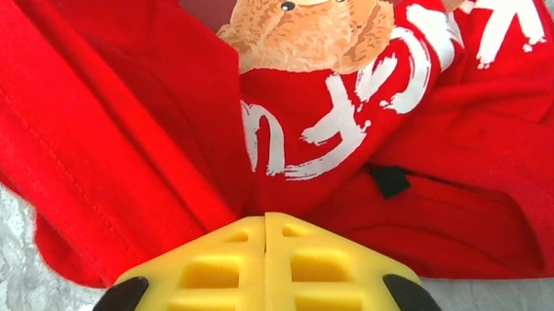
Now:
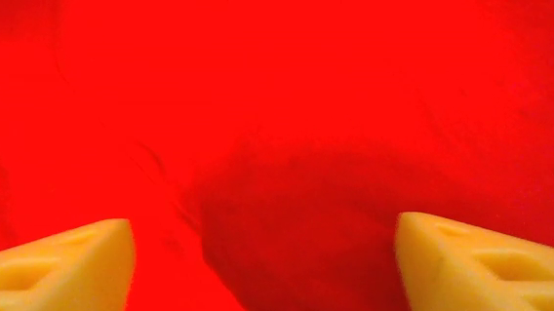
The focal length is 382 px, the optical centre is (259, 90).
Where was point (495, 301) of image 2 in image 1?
on the gripper
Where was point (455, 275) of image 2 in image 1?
on the gripper
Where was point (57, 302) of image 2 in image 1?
on the gripper
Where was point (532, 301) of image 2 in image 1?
on the gripper
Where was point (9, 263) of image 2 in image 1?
on the gripper
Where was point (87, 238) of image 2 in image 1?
on the gripper
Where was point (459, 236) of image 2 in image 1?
on the gripper
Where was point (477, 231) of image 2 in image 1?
on the gripper
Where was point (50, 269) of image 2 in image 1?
on the gripper
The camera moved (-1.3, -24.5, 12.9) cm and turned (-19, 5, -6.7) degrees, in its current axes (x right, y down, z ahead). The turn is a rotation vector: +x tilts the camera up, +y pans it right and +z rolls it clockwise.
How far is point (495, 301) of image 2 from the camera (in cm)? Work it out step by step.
Match in image 1: it moves with the camera, so can't triangulate
Depth by eye: about 5.7 cm
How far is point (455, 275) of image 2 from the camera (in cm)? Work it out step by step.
Match in image 1: it moves with the camera, so can't triangulate
Depth by eye: about 6.7 cm
